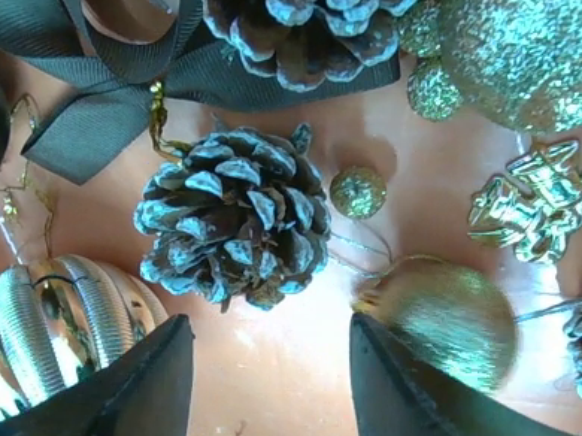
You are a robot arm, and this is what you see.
Q1. Suppose a coordinate system puts the gold glitter ball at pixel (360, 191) at a lower x than the brown pinecone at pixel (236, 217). Toward which image side, left or right, does x increase?
1. right 2. left
A1. 2. left

Q2. Which side of the brown pinecone, right or left from the camera's view, is nearer to the gold glitter ball for a hand to reach in?
1. right 2. left
A2. 1. right

